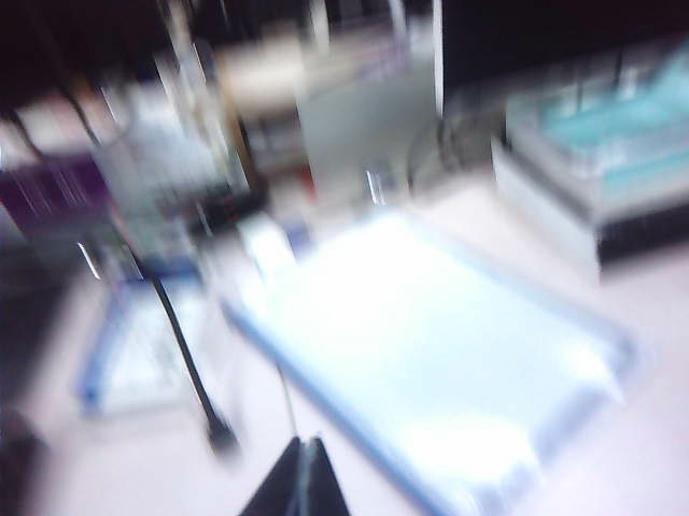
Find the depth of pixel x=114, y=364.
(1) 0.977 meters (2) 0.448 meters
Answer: 2
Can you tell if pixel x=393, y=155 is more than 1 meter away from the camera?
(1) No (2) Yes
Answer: 1
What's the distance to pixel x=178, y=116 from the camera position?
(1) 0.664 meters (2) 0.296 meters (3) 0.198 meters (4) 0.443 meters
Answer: 1
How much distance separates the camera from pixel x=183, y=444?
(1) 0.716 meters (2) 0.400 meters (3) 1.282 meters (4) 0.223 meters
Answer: 2
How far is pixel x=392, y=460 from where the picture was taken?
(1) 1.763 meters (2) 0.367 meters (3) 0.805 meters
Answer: 2
